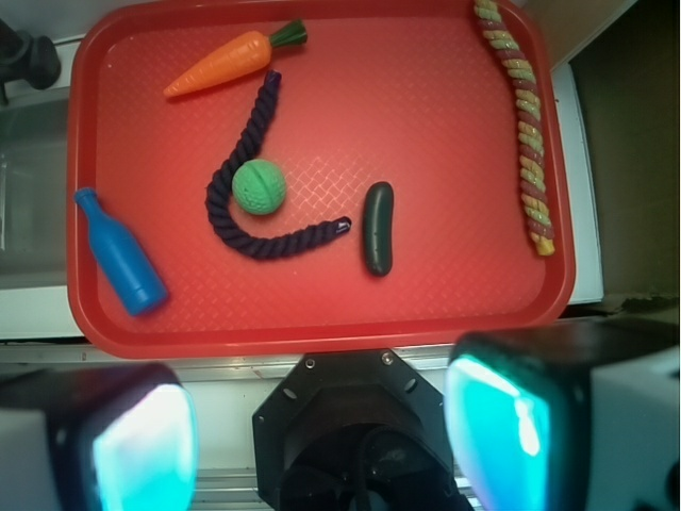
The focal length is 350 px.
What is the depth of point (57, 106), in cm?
28.9
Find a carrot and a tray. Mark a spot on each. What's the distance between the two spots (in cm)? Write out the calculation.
Carrot: pixel (223, 62), depth ≈ 27.6 cm
Tray: pixel (426, 128), depth ≈ 29.8 cm
Offset across the image ≈ 17.5 cm
Depth offset = 29.8 - 27.6 = 2.2 cm
Straight-line distance = sqrt(offset across the image^2 + depth offset^2) = sqrt(17.5^2 + 2.2^2) = 17.6 cm
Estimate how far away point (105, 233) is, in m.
0.258
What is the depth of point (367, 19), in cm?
30.3
